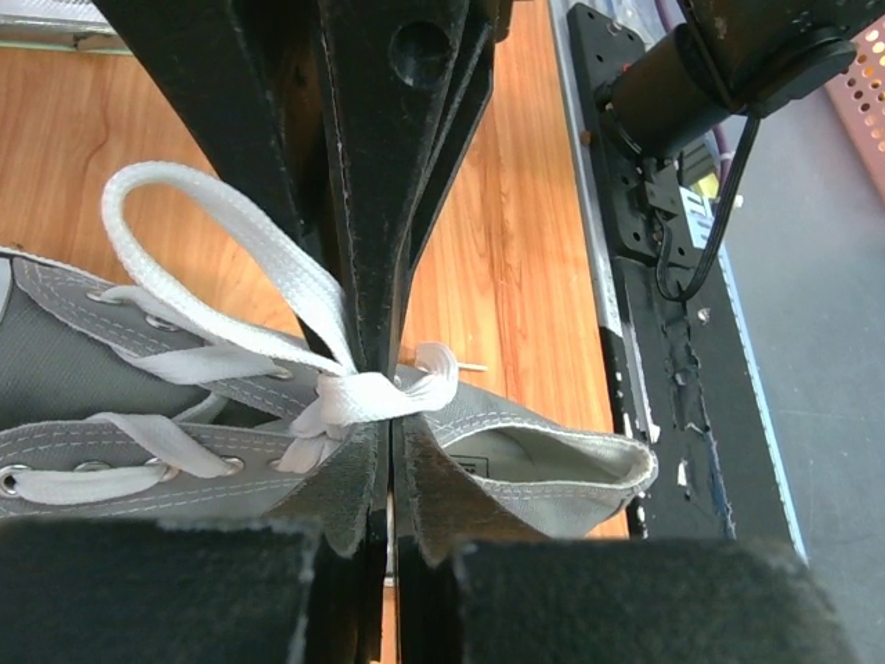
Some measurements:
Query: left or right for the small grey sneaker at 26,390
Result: Left.
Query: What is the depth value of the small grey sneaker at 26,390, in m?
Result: Around 0.143 m.
